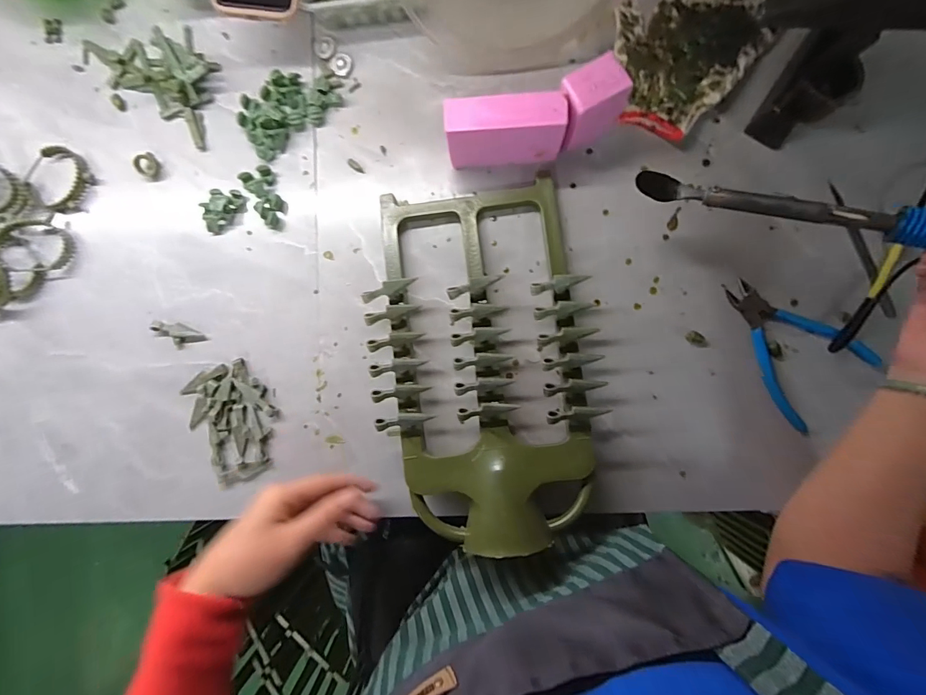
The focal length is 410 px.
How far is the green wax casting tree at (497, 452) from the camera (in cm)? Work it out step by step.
Edges: (463, 194), (514, 558)
Physical size across the line of sight ≈ 34.5 cm
Apparent size = √((514 - 463)² + (558 - 194)²) = 368 px
Depth = focal length · physical size / apparent size = 410 · 34.5 / 368 = 38.4 cm
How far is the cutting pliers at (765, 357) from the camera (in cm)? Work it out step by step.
Edges: (724, 287), (883, 367)
Physical size across the line of sight ≈ 17.1 cm
Apparent size = √((883 - 724)² + (367 - 287)²) = 178 px
Depth = focal length · physical size / apparent size = 410 · 17.1 / 178 = 39.4 cm
